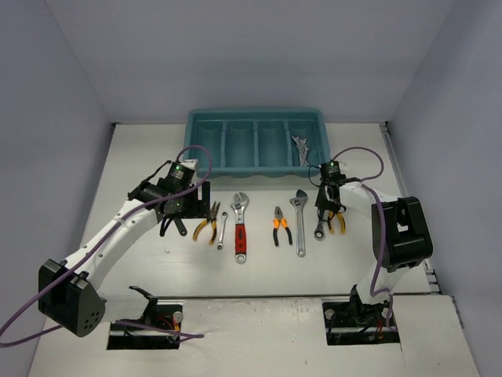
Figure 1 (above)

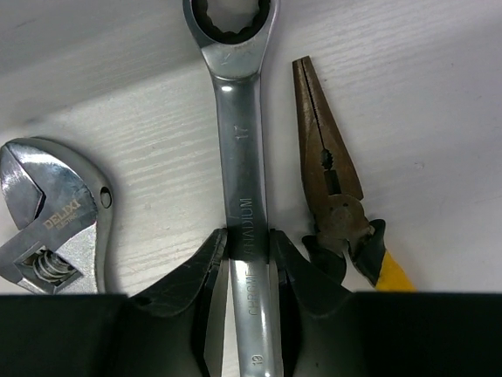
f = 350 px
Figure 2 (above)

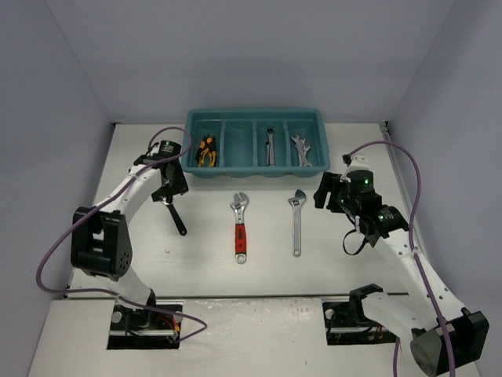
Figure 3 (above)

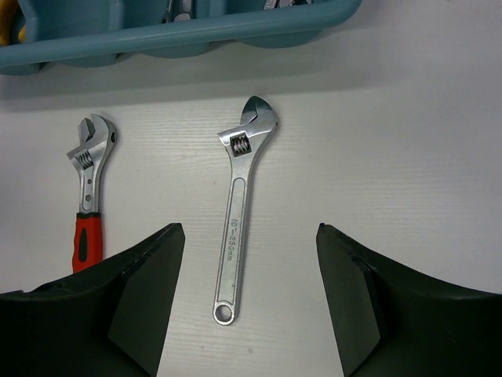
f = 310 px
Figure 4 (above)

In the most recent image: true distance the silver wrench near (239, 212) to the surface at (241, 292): 8cm
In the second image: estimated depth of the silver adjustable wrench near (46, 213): 14cm
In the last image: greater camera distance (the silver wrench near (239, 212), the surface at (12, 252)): the surface at (12, 252)
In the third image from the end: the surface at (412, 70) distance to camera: 12cm
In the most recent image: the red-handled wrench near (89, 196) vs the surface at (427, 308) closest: the surface at (427, 308)
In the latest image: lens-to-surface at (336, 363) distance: 30cm
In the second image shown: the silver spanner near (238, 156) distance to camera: 13cm
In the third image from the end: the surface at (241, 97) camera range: 12cm
